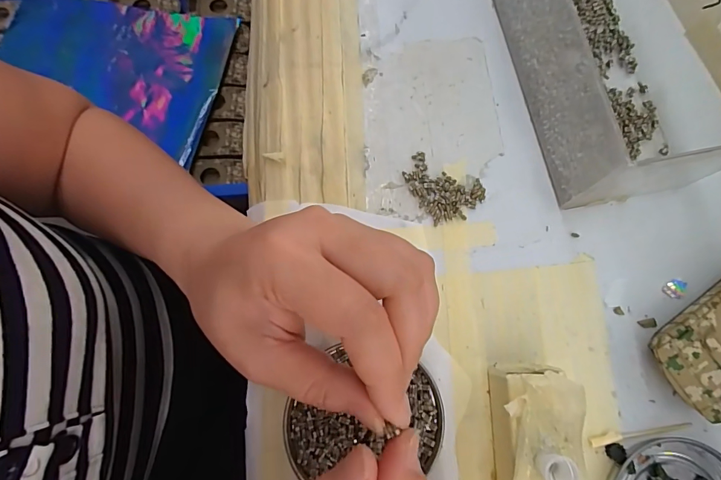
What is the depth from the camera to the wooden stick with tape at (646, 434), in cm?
21.4
